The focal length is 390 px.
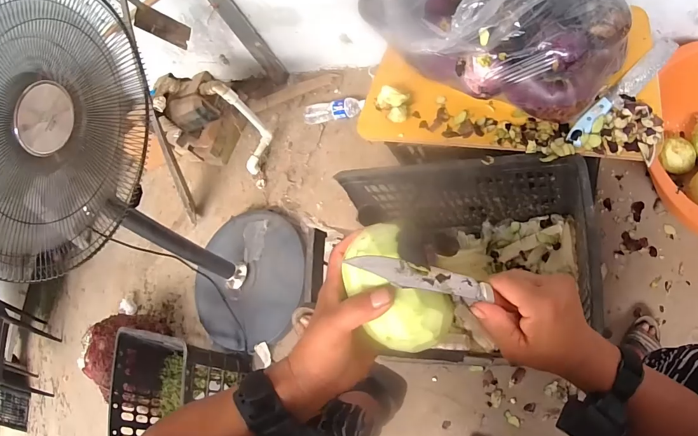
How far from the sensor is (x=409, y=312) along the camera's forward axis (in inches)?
10.43

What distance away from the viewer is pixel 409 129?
729 mm

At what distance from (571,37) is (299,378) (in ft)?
1.780

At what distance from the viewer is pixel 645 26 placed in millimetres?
543

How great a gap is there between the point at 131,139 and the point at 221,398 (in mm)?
481

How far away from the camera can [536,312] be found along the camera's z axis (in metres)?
0.260

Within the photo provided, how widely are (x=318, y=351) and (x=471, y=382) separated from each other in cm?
61.1

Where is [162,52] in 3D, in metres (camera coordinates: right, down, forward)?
(-0.876, -0.711, 1.515)

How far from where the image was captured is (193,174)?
1438 mm

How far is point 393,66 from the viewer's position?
0.778 metres

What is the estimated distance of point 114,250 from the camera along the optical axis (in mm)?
1464

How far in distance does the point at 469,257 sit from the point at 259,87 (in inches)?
43.45

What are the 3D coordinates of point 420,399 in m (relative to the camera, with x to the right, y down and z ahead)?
(0.142, 0.406, 0.792)

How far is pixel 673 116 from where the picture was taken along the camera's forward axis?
726 mm

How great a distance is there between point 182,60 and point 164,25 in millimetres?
492

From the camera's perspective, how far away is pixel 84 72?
46.5 cm

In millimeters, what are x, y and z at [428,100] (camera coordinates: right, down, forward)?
(152, -230, 729)

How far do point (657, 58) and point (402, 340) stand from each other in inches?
28.24
